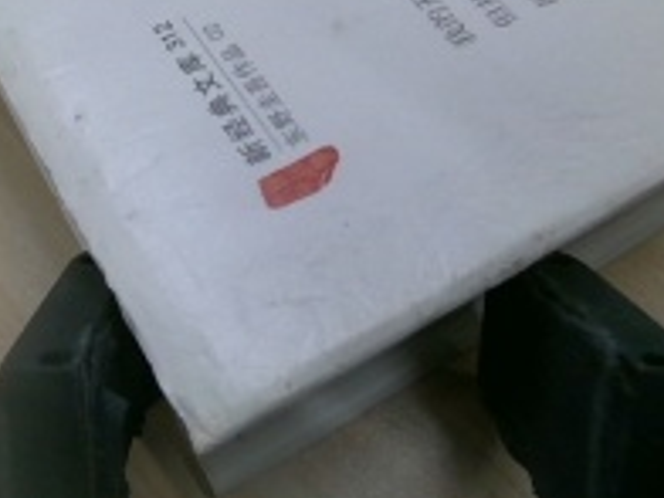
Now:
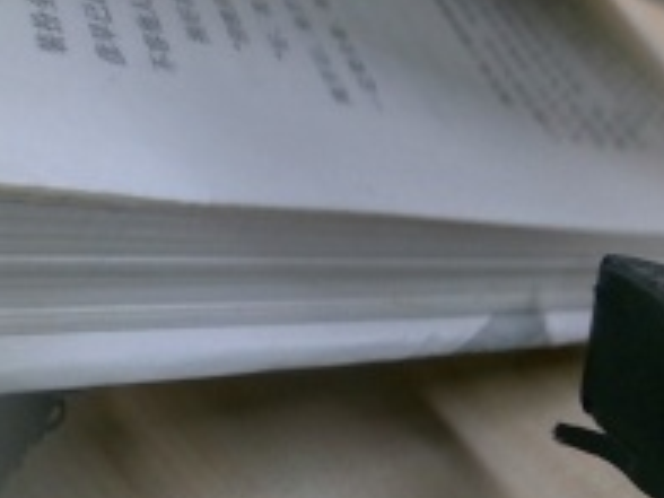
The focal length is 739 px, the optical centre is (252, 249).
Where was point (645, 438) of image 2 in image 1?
on the gripper
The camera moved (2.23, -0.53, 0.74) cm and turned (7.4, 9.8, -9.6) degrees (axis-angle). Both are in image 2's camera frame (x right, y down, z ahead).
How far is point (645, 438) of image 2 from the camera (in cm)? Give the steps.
Match in image 1: it moves with the camera, so can't triangulate
Depth by eye ≈ 8.0 cm
